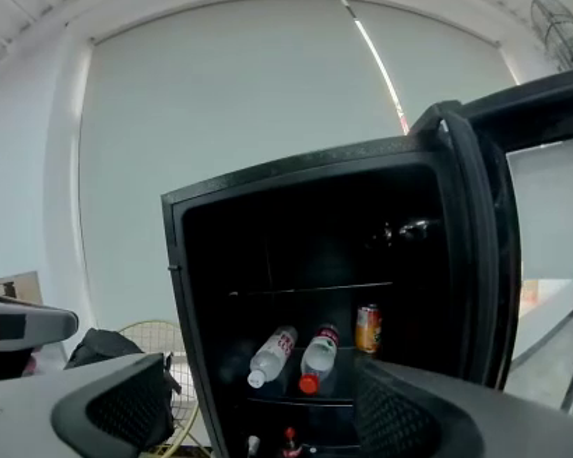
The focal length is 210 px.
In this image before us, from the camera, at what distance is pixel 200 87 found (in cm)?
92.2

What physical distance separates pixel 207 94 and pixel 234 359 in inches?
44.00

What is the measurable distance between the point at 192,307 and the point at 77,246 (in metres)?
1.10

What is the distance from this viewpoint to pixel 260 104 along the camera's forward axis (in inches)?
36.71

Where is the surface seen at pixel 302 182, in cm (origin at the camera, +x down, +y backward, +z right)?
(-5.3, -24.1, 1.8)

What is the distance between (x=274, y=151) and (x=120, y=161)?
0.77 meters

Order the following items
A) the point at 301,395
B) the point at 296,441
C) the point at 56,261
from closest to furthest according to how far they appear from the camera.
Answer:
the point at 301,395 < the point at 296,441 < the point at 56,261

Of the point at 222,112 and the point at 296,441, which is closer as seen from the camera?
the point at 296,441

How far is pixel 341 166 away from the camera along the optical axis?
0.760 ft

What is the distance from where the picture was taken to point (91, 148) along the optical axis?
0.86m

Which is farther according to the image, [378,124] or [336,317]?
[378,124]

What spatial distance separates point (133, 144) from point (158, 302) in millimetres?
802

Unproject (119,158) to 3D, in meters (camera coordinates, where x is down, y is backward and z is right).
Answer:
(-0.390, -0.868, -0.825)

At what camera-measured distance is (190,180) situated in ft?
2.90

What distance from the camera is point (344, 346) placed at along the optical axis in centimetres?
51.2

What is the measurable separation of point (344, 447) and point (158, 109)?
1.62 m

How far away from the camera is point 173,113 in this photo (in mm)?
903

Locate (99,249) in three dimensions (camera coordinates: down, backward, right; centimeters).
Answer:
(7.5, -82.7, -93.9)

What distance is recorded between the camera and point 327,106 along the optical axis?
0.95 m

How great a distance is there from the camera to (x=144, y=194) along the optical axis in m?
0.86

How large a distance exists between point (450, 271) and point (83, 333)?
4.477ft

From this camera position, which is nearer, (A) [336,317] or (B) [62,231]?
(A) [336,317]

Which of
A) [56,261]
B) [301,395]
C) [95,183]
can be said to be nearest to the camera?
[301,395]
